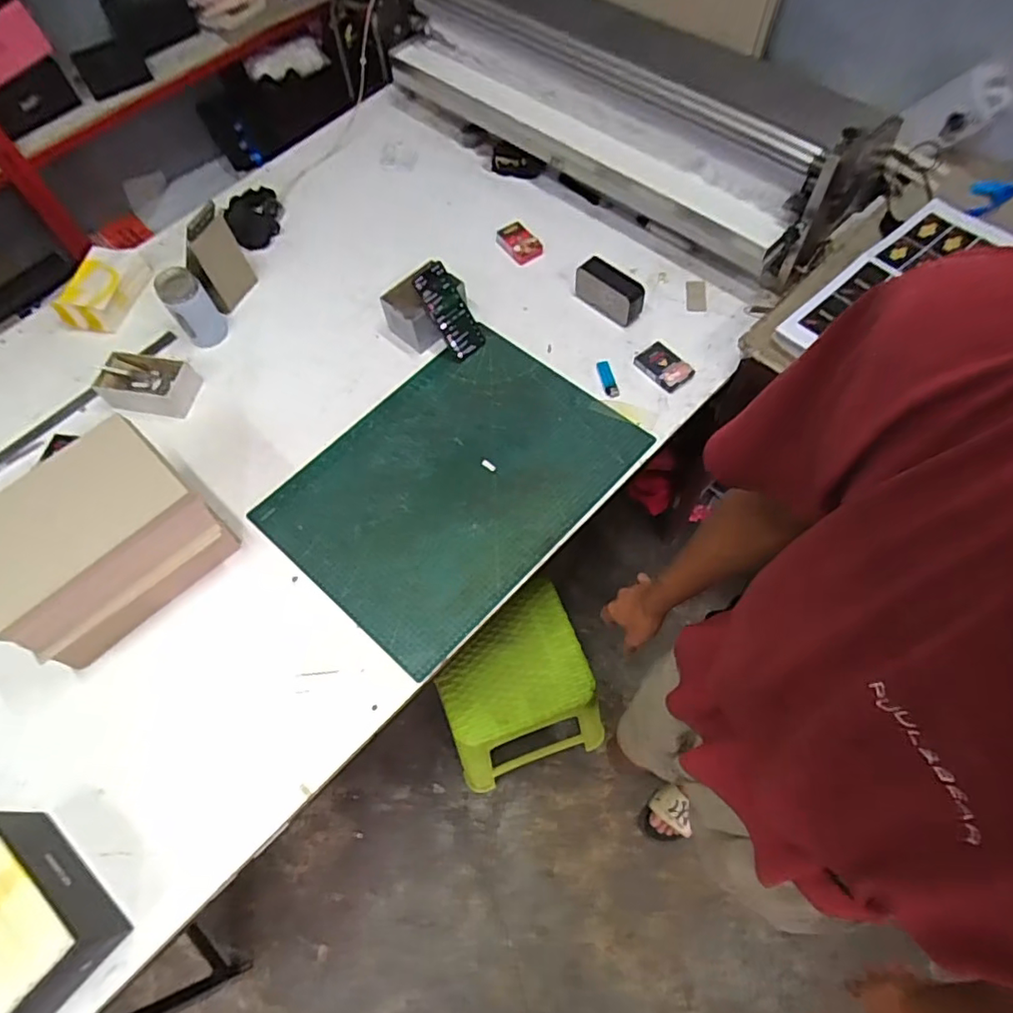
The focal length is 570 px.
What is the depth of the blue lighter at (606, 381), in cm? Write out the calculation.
Edge pixels: (601, 360), (613, 398)
Physical span ~ 7.5 cm
Span in the image = sqrt((613 - 601)**2 + (398 - 360)**2) = 40 px
Distance = focal length * physical span / span in the image = 570 * 7.5 / 40 = 106.9 cm
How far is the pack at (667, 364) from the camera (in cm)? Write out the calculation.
Edge pixels: (642, 350), (685, 384)
Physical span ~ 10.2 cm
Span in the image = sqrt((685 - 642)**2 + (384 - 350)**2) = 55 px
Distance = focal length * physical span / span in the image = 570 * 10.2 / 55 = 105.7 cm
